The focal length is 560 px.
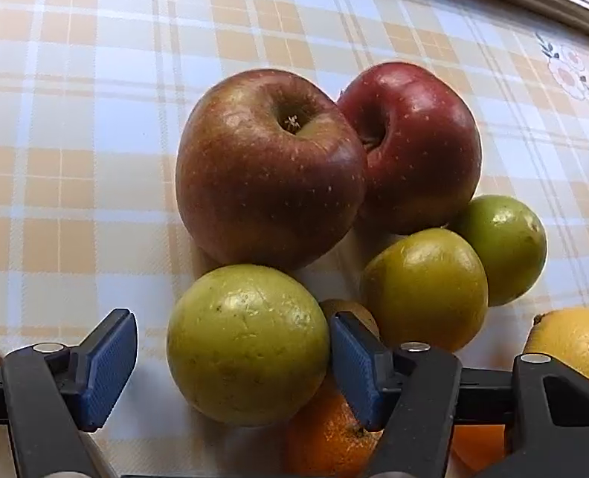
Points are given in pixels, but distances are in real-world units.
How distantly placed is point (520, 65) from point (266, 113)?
259mm

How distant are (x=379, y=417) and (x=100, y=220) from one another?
124 millimetres

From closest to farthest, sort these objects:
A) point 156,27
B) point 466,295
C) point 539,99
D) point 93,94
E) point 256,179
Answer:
point 256,179
point 466,295
point 93,94
point 156,27
point 539,99

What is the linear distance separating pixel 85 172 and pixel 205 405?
97mm

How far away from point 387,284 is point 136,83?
128 mm

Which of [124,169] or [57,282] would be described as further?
[124,169]

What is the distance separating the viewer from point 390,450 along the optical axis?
73mm

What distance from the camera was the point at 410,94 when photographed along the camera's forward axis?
19.5 centimetres

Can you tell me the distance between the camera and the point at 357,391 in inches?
4.56

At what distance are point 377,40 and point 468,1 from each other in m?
0.121

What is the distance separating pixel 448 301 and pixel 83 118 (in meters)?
0.149

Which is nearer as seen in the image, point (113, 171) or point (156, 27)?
point (113, 171)

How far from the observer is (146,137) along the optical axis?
0.679 feet

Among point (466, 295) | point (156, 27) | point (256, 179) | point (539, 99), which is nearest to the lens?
point (256, 179)

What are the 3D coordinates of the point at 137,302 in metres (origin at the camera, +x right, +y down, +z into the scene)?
(-0.051, 0.022, 0.179)

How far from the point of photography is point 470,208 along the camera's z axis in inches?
8.45

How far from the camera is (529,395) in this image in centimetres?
8.6

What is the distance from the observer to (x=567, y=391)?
3.44 inches

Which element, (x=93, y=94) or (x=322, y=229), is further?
(x=93, y=94)

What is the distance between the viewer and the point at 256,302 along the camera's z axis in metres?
0.141

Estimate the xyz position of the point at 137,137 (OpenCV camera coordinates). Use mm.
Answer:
(-60, -39, 205)

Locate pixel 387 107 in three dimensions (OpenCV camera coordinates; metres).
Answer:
(0.034, -0.047, 0.196)

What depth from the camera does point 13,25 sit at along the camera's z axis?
0.666 feet
